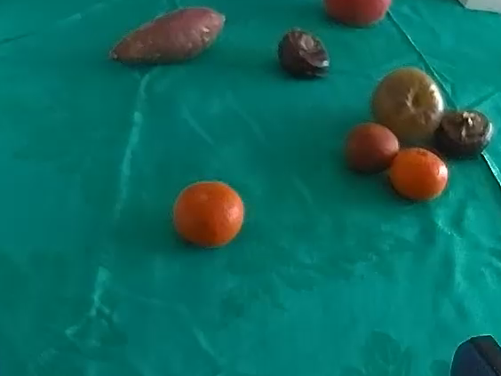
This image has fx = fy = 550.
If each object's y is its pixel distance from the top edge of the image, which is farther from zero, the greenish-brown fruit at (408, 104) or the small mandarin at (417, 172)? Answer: the small mandarin
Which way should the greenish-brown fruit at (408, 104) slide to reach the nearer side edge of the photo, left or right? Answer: right
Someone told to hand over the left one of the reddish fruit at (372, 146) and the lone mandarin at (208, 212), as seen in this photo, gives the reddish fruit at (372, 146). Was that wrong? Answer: yes
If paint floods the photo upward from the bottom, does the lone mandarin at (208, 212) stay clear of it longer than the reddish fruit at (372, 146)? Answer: no
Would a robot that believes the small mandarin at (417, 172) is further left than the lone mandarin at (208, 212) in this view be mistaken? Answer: yes
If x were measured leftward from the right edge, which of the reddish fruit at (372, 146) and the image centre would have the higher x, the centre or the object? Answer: the centre
